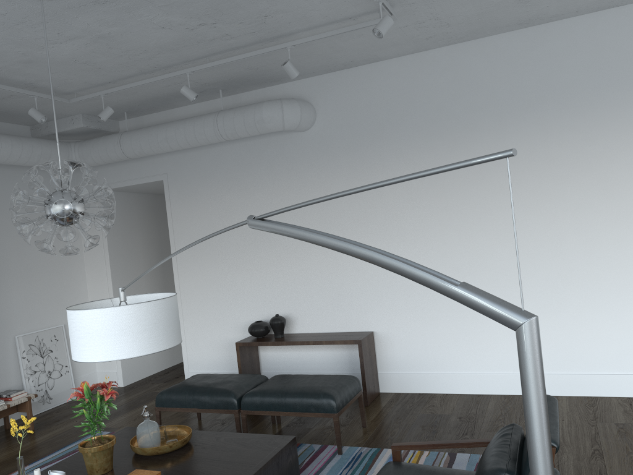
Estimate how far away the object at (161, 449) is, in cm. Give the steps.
Opposite edges: (131, 449), (191, 431)
Real span: about 40.1 cm
Span in the image = sqrt((191 - 131)^2 + (449 - 431)^2) = 63 px
Focal length: about 550 px
Distance from the camera = focal length * real span / span in the image = 550 * 40.1 / 63 = 350.1 cm
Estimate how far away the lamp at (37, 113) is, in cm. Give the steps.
Opposite edges: (34, 97), (46, 121)
Real span: about 23.8 cm
Span in the image = sqrt((46 - 34)^2 + (121 - 97)^2) = 27 px
Distance from the camera = focal length * real span / span in the image = 550 * 23.8 / 27 = 484.8 cm
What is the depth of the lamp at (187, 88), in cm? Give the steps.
Opposite edges: (186, 73), (196, 98)
Real span: about 23.5 cm
Span in the image = sqrt((196 - 186)^2 + (98 - 73)^2) = 27 px
Distance from the camera = focal length * real span / span in the image = 550 * 23.5 / 27 = 478.7 cm
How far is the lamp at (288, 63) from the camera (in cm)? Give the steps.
Opposite edges: (287, 47), (298, 75)
Real span: about 24.0 cm
Span in the image = sqrt((298 - 287)^2 + (75 - 47)^2) = 30 px
Distance from the camera = focal length * real span / span in the image = 550 * 24.0 / 30 = 440.0 cm
